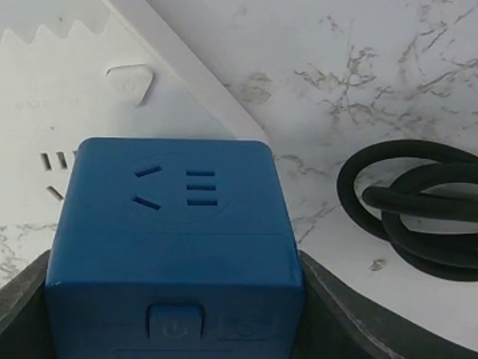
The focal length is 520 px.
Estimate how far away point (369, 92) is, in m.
0.207
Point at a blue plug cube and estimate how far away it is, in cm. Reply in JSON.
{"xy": [174, 291], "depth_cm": 11.8}
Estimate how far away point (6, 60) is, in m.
0.174
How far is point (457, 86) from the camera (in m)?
0.202
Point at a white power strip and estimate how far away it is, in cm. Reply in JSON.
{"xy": [55, 58], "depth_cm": 17.2}
